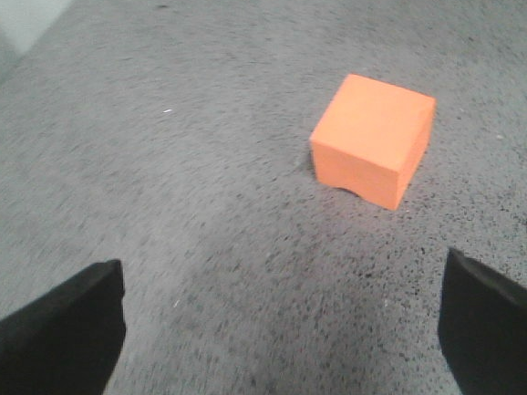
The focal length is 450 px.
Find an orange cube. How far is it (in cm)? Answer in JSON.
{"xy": [368, 139], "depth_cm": 28.3}
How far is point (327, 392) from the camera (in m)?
0.275
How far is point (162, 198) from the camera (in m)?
0.360
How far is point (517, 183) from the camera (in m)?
0.315
